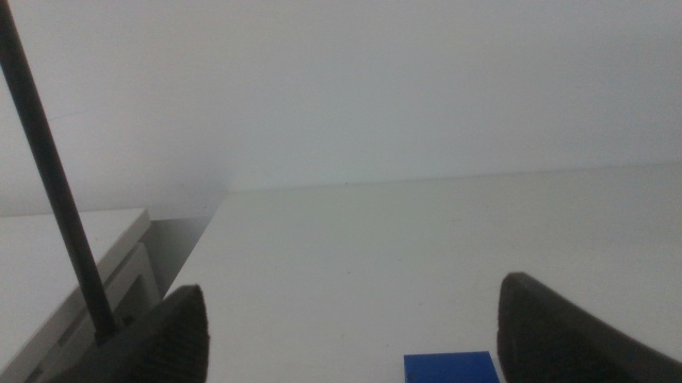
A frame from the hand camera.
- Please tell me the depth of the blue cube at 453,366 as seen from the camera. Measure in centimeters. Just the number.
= 27.3
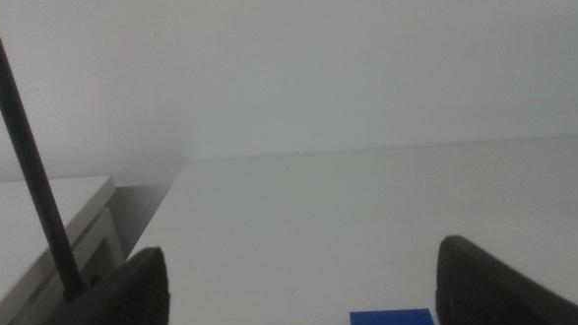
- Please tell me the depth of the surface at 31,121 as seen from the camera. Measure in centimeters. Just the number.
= 65.0
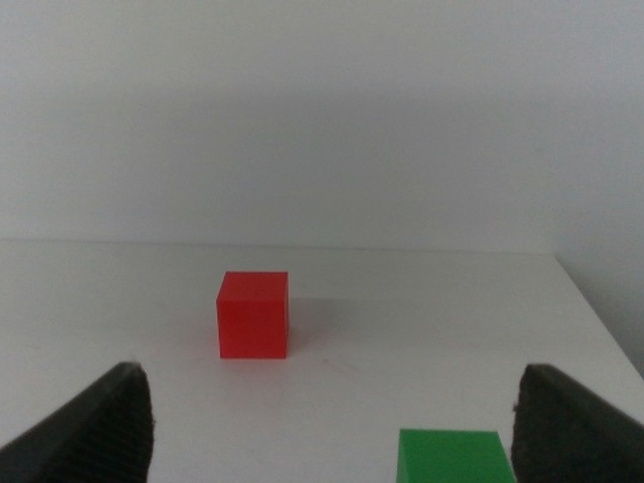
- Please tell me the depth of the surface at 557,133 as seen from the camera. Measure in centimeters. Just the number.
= 59.7
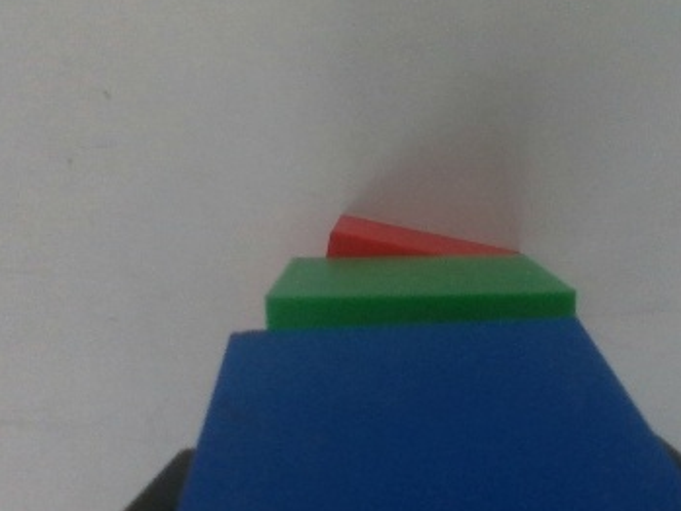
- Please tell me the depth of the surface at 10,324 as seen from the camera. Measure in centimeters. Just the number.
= 24.5
